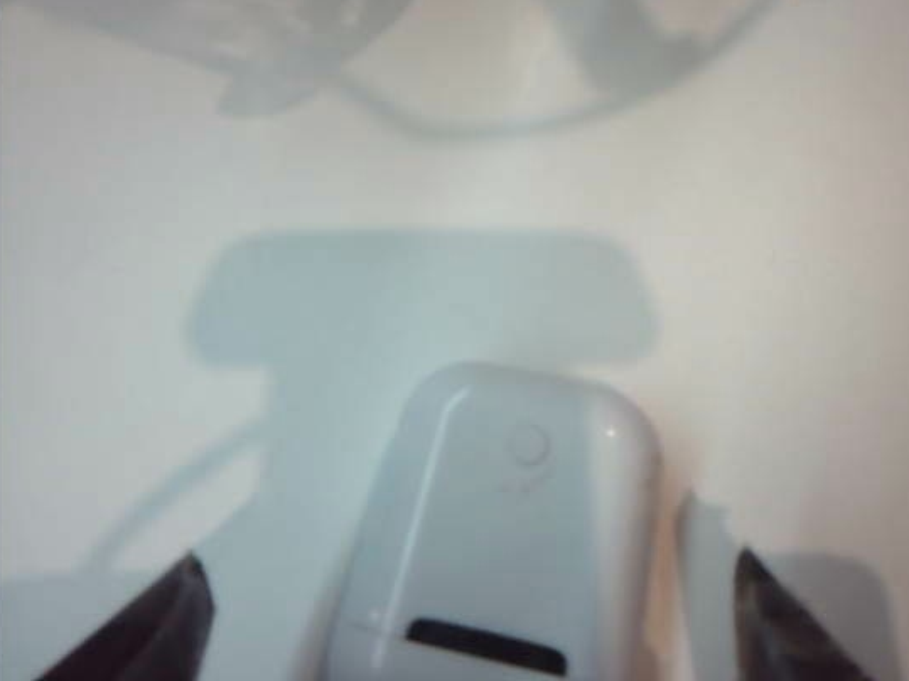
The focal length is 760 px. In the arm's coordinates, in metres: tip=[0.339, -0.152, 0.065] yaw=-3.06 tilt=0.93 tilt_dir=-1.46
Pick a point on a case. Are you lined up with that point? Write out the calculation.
Case: at (498, 520)
Going straight down, the gripper lands at: (478, 588)
Offset right in the image ≈ 0.002 m
Offset up in the image ≈ 0.009 m
Image right, in the arm's axes = (cos(yaw), sin(yaw)) = (cos(-3.06), sin(-3.06)) = (-0.997, -0.082)
Image up, in the arm's axes = (-sin(yaw), cos(yaw)) = (0.082, -0.997)
Move = offset right × image right + offset up × image up = 0.002 × (-0.997, -0.082) + 0.009 × (0.082, -0.997) = (-0.001, -0.009) m
New position = tip + move = (0.339, -0.152) + (-0.001, -0.009) = (0.338, -0.161) m
Length of the move = √((-0.001)² + (-0.009)²) = 0.009 m
Lined up (within 0.02 m)? 0.009 < 0.02, so yes
